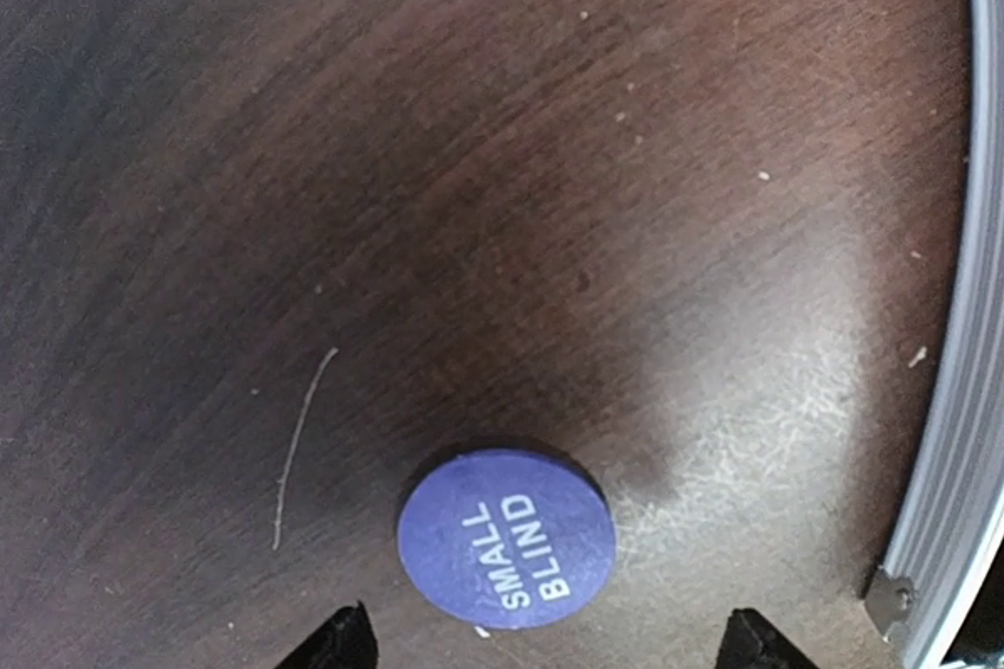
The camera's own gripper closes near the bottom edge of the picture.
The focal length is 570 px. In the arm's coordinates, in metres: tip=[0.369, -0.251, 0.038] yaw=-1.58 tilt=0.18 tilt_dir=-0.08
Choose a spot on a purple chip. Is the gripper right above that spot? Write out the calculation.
Purple chip: pixel (505, 530)
Spot straight below the gripper: (545, 569)
Gap right in the picture: about -0.009 m
Gap up in the picture: about 0.011 m
Picture right, in the arm's axes = (cos(yaw), sin(yaw)) = (cos(-1.58), sin(-1.58)) = (-0.009, -1.000)
Picture up, in the arm's axes = (-sin(yaw), cos(yaw)) = (1.000, -0.009)
Move = gap right * picture right + gap up * picture up = -0.009 * (-0.009, -1.000) + 0.011 * (1.000, -0.009) = (0.011, 0.009) m
Target = tip + move = (0.369, -0.251) + (0.011, 0.009) = (0.380, -0.242) m
Distance to move = sqrt(0.011^2 + 0.009^2) = 0.014 m
Lined up (within 0.02 m)? 0.014 < 0.02, so yes
